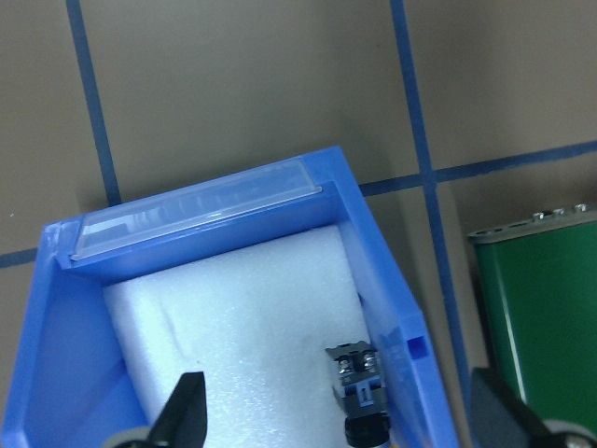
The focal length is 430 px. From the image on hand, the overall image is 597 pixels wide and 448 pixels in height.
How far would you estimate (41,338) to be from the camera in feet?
0.731

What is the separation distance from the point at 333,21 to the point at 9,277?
30.3cm

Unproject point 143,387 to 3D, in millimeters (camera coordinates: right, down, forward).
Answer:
(-109, 112, 298)

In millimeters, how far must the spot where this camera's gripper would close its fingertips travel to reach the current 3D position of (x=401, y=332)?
50

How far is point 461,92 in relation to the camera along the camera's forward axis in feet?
1.072

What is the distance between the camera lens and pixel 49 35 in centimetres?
30.7

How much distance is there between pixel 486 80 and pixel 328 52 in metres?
0.121

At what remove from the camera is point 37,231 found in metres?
0.315

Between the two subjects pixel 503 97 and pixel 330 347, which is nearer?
pixel 330 347

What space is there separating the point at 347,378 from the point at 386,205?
0.131 m

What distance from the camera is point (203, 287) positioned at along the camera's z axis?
11.66 inches

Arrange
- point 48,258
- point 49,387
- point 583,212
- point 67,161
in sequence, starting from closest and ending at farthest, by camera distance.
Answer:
point 49,387
point 48,258
point 583,212
point 67,161

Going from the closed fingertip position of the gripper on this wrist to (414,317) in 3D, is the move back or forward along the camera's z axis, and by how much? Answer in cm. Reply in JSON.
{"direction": "forward", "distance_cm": 3.6}

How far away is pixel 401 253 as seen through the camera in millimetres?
332

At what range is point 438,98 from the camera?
0.326 meters

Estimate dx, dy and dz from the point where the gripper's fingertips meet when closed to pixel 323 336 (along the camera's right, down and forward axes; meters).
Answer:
(0.003, 0.020, 0.141)

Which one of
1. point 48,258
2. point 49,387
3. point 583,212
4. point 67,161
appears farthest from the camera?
point 67,161

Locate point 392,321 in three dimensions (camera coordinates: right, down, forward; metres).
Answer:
(0.044, 0.047, 0.211)

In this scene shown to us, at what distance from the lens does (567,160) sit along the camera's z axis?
0.335 meters

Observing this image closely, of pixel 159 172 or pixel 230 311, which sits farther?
pixel 159 172

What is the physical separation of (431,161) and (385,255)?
0.138 m

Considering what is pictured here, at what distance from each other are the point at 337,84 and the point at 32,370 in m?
0.260

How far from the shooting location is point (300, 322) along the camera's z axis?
0.984 feet

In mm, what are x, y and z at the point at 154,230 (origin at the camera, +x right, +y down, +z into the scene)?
(-87, 3, 257)

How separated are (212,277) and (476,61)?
25.2 centimetres

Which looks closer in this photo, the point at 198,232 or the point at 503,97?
the point at 198,232

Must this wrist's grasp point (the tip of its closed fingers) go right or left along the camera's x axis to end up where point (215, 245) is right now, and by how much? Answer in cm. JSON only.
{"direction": "left", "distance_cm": 6.8}
